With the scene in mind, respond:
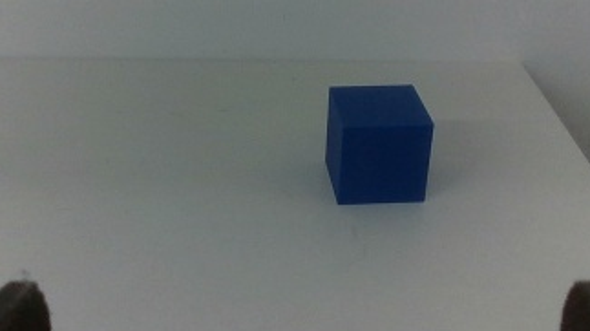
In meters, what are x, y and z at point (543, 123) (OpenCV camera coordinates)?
(0.172, -0.029, 0.580)

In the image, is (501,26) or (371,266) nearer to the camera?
(371,266)

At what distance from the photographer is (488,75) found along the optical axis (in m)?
0.644

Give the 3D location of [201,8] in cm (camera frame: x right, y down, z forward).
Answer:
(-7.2, -12.2, 63.2)

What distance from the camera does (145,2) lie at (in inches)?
24.68

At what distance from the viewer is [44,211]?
17.86 inches

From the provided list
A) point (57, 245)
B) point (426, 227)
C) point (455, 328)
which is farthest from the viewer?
point (426, 227)

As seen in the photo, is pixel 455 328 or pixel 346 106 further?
pixel 346 106

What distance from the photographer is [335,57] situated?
2.162 ft

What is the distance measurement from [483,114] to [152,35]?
259mm

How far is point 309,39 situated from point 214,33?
0.247 feet

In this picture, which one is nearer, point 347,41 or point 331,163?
point 331,163

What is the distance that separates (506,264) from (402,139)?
84 mm

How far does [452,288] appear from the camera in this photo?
41.7 centimetres

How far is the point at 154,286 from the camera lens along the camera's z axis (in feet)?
1.325

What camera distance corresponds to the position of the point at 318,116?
0.572m

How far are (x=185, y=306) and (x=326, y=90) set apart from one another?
258 millimetres

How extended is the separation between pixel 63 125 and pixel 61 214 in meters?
0.107

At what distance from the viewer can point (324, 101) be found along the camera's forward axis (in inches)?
23.32

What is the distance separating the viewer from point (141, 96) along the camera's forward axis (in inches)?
22.99

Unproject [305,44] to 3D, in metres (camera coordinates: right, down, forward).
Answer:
(0.009, -0.096, 0.652)

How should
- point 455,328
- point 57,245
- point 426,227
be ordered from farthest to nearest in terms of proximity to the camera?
point 426,227, point 57,245, point 455,328

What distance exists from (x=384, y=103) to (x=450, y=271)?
0.340 ft
